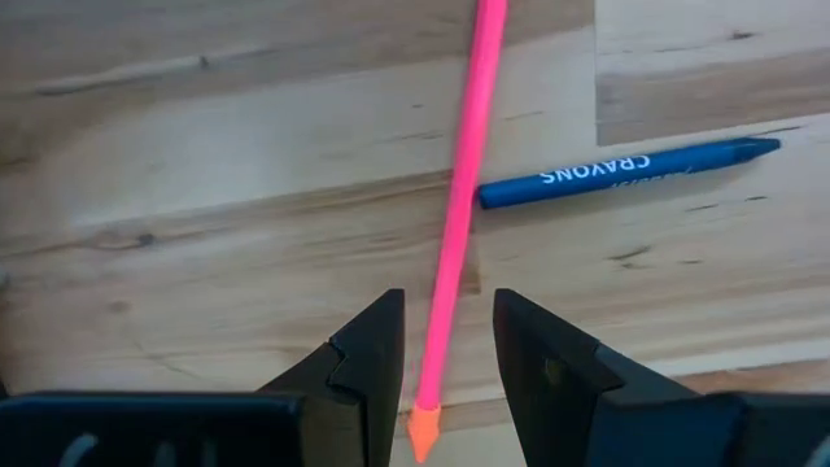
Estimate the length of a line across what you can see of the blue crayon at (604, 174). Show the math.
Physical span ≈ 9.1 cm
Edges: (478, 197), (780, 144)
Span in the image = sqrt((780 - 478)^2 + (197 - 144)^2) = 307 px
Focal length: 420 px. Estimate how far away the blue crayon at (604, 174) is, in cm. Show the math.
Depth = focal length * physical span / span in the image = 420 * 9.1 / 307 = 12.4 cm
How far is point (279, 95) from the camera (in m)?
0.120
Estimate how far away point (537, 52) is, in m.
0.117
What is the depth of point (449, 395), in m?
0.154
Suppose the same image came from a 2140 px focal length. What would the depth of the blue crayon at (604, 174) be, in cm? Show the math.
Depth = focal length * physical span / span in the image = 2140 * 9.1 / 307 = 63.4 cm
